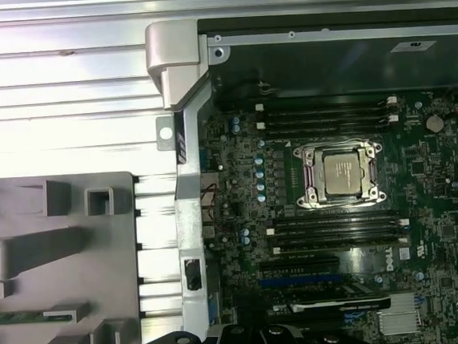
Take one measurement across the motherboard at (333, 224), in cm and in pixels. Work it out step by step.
Physical size ~ 25.5 cm
Edges: (327, 102), (339, 328)
Apparent size = sqrt((339 - 327)**2 + (328 - 102)**2) = 226 px
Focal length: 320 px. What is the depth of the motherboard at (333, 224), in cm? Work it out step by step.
Distance = focal length * physical size / apparent size = 320 * 25.5 / 226 = 36.1 cm
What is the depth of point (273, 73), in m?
0.285
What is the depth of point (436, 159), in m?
0.363
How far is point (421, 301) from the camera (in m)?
0.356
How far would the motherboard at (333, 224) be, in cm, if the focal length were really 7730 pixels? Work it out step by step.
Distance = focal length * physical size / apparent size = 7730 * 25.5 / 226 = 872.2 cm
